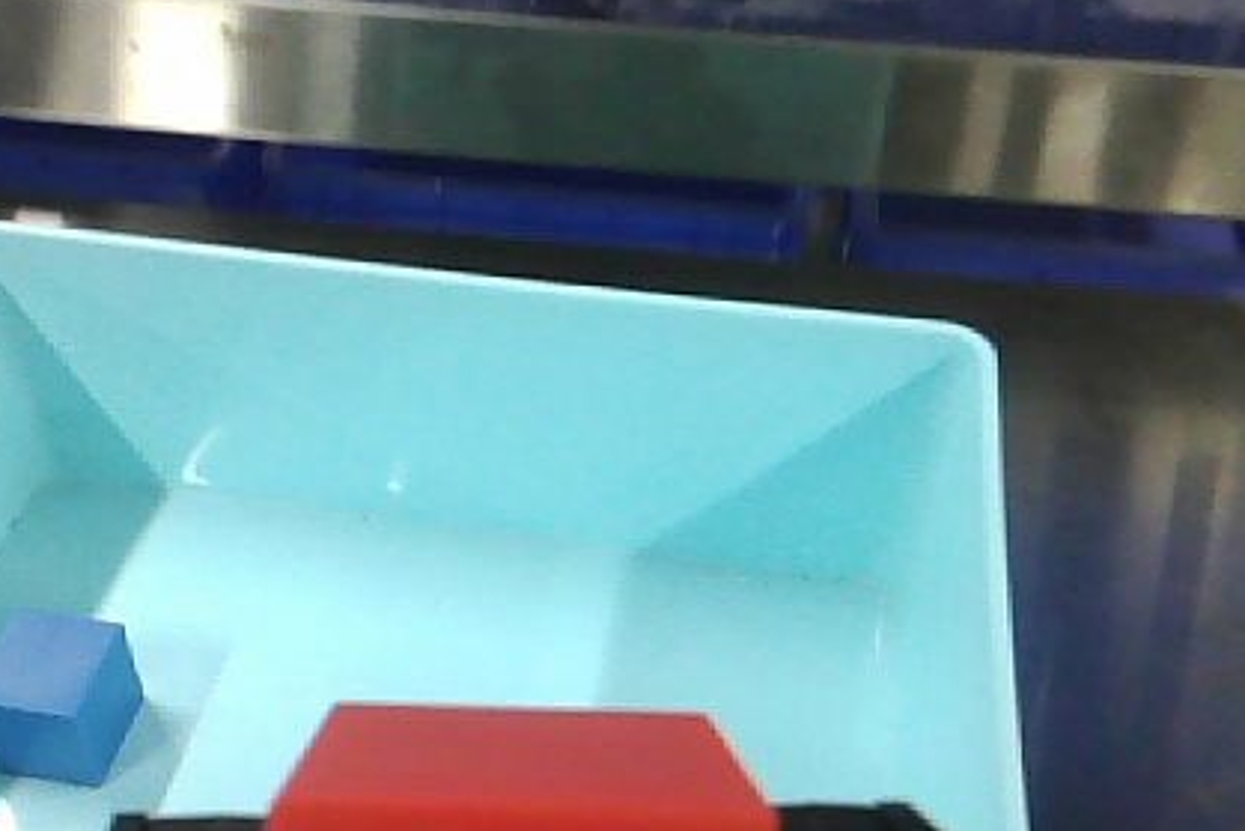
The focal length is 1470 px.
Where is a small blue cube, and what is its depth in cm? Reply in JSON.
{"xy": [49, 695], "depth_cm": 40.3}
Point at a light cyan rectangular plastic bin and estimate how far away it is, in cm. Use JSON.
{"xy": [451, 394], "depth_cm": 46.2}
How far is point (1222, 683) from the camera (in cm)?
45.8
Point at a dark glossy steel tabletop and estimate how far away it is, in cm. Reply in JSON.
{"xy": [1225, 737], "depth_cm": 44.3}
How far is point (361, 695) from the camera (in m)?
0.443
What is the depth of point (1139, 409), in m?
0.555
